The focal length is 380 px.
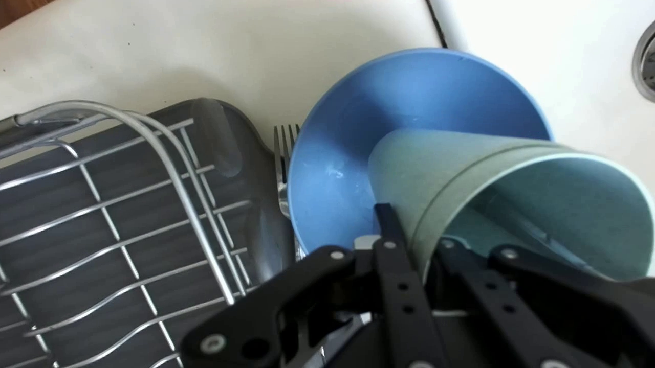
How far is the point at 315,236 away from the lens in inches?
9.98

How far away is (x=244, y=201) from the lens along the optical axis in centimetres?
25.6

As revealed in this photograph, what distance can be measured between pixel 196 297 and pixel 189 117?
12.9 centimetres

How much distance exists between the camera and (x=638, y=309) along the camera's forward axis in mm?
94

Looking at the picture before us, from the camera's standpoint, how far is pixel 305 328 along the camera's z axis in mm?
108

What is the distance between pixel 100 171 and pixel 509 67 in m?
0.299

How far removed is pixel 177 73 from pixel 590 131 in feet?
1.053

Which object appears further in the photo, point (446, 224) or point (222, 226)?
point (222, 226)

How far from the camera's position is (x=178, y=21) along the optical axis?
281 millimetres

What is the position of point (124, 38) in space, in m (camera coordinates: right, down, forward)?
(-0.156, -0.112, 0.284)

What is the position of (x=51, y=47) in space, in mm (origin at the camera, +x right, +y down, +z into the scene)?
(-211, -106, 285)

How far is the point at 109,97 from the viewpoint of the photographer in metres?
0.291

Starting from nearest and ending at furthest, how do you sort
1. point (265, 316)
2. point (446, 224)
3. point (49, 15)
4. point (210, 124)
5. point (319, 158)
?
point (265, 316) < point (446, 224) < point (210, 124) < point (319, 158) < point (49, 15)

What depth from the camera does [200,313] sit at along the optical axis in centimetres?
27.4

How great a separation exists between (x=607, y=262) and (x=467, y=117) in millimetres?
145

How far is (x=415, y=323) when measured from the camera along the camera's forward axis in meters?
0.083

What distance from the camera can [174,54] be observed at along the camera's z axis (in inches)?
11.23

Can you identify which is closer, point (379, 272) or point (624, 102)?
point (379, 272)

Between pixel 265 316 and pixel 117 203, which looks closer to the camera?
pixel 265 316

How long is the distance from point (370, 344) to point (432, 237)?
0.048m

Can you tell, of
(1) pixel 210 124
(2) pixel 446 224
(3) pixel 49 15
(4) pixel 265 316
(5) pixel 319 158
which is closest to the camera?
(4) pixel 265 316

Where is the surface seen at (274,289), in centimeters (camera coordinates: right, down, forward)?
(-1.5, 2.8, 10.3)

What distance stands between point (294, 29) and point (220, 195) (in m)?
0.135
